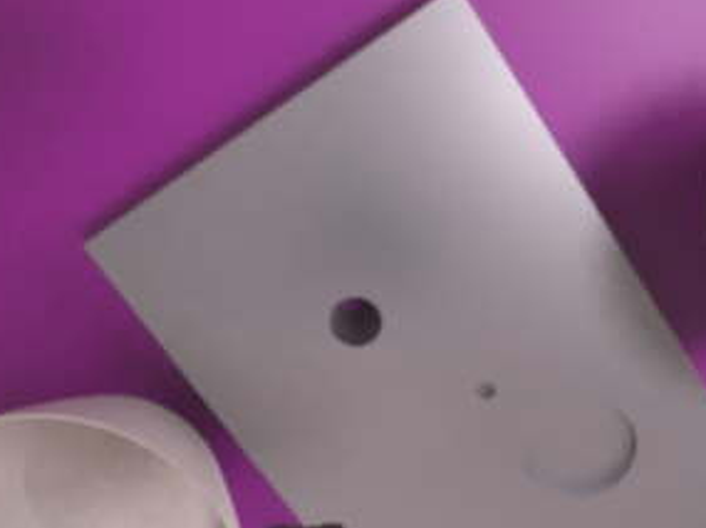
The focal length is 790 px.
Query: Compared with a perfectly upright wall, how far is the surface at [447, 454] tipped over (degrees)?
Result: Around 90°
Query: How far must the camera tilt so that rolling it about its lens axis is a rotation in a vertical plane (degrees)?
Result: Around 71°
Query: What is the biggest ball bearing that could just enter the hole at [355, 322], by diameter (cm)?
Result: Around 1.4 centimetres
